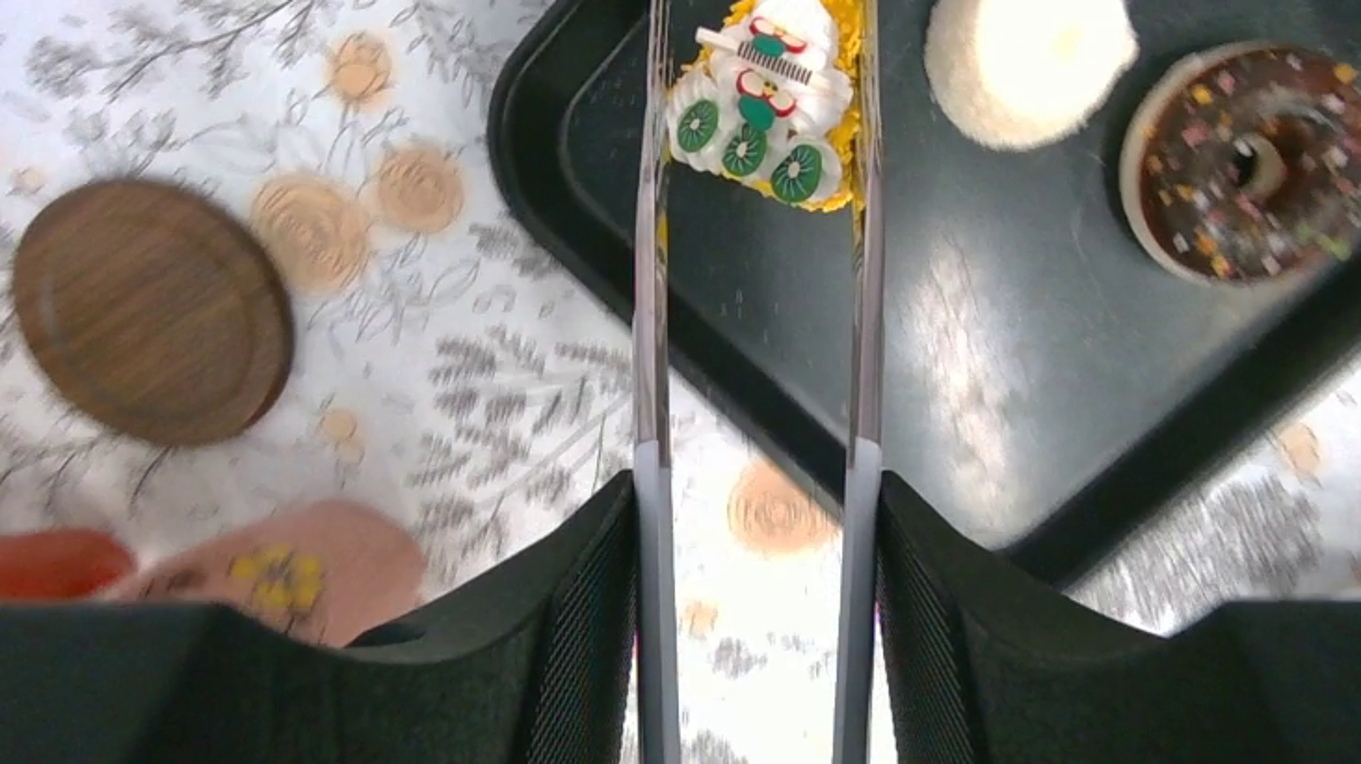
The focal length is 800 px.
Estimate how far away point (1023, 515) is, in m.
0.28
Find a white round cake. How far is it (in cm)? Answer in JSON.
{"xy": [1030, 45], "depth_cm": 21.4}
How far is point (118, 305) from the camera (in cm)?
25.8
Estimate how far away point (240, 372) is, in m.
0.26
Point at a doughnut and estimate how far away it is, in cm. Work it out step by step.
Location: (1255, 147)
Endpoints: (1256, 43), (1256, 281)
Size in the image = 281 - 43 = 238 px
Physical size ≈ 6.5 cm
Depth = focal length × physical size / size in the image = 800 × 6.5 / 238 = 21.8 cm
